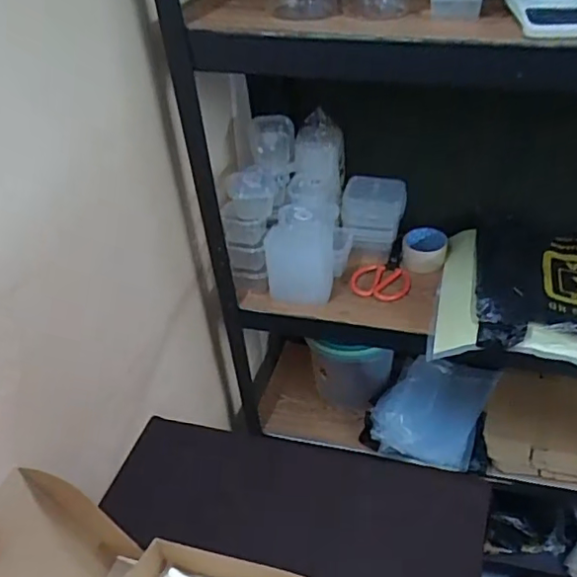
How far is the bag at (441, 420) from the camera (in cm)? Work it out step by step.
Edges: (370, 410), (476, 439)
True size ≈ 23.8 cm
Size in pixels = sqrt((476 - 370)^2 + (439 - 410)^2) = 110 px
Focal length ≈ 580 px
Depth = focal length * true size / size in pixels = 580 * 23.8 / 110 = 125.5 cm
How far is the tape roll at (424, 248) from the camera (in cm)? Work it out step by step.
Edges: (401, 250), (447, 250)
True size ≈ 8.8 cm
Size in pixels = 447 - 401 = 46 px
Depth = focal length * true size / size in pixels = 580 * 8.8 / 46 = 111.0 cm
